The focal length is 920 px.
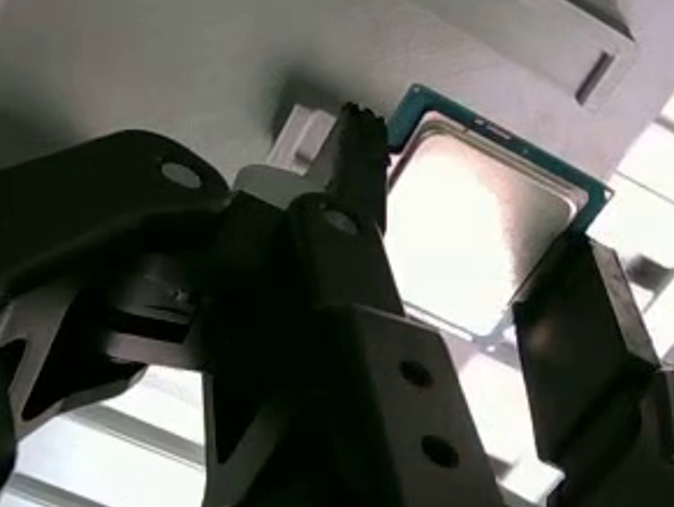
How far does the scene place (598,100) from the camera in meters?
0.196

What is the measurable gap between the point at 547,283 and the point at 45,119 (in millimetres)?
130

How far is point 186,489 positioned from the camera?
0.294 meters

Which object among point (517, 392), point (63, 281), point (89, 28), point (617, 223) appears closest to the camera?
point (63, 281)

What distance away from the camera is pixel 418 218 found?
0.508 ft

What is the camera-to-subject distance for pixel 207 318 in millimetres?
118

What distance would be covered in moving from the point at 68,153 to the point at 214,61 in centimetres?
10.5

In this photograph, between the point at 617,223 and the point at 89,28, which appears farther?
the point at 617,223

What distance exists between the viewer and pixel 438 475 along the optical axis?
8.0cm

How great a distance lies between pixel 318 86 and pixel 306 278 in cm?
11.7

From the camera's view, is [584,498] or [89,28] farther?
[89,28]

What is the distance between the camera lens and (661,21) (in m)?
0.199

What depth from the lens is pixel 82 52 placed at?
21.5 cm

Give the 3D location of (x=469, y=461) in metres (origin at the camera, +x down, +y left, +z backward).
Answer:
(0.019, -0.012, -0.084)

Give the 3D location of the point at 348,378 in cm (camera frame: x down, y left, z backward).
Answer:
(1.2, -0.1, -8.9)

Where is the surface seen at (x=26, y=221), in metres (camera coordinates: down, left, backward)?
(-0.003, 0.032, -0.099)

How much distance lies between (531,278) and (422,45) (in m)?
0.071

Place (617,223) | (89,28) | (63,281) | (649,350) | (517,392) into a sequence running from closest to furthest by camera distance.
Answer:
(63,281) → (649,350) → (89,28) → (617,223) → (517,392)

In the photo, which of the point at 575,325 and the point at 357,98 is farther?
the point at 357,98

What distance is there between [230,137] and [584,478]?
0.129 m

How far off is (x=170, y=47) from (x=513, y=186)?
0.097 metres

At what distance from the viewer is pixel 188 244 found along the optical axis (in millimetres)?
114

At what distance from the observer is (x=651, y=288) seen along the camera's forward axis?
24.5 cm
